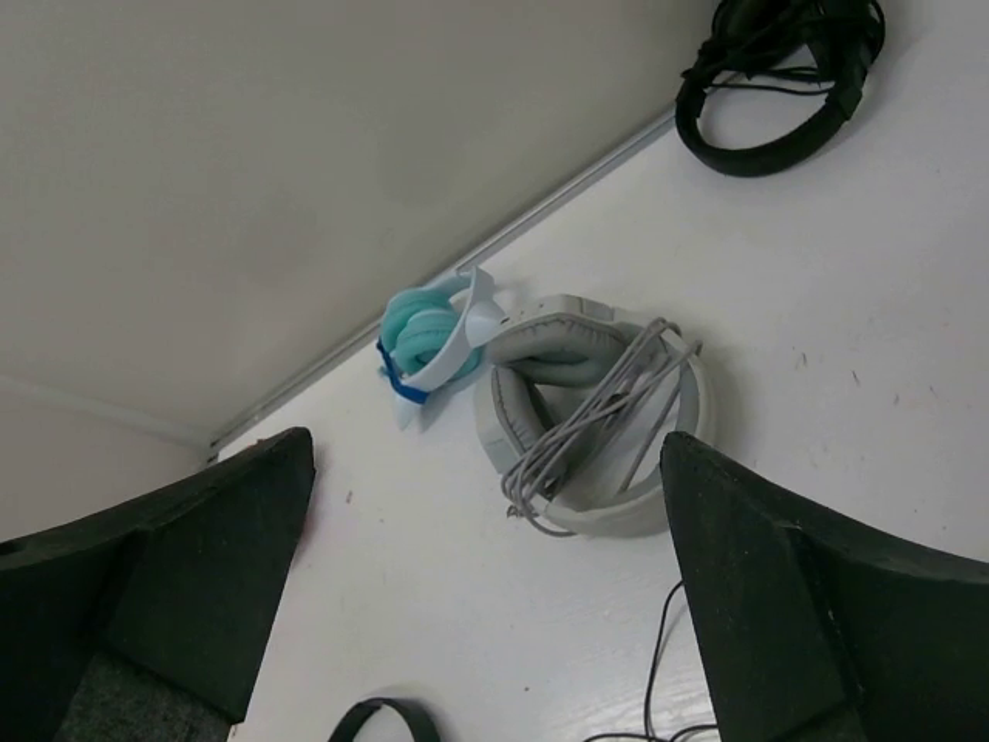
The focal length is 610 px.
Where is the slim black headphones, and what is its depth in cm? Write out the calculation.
Location: (753, 31)
Edge pixels: (682, 88), (863, 88)
Span in pixels = 863 − 682 = 181 px
True span ≈ 15.9 cm
Distance = focal length × true span / span in pixels = 610 × 15.9 / 181 = 53.6 cm
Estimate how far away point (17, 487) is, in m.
0.79
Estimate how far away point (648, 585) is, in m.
0.43
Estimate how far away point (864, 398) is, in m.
0.39
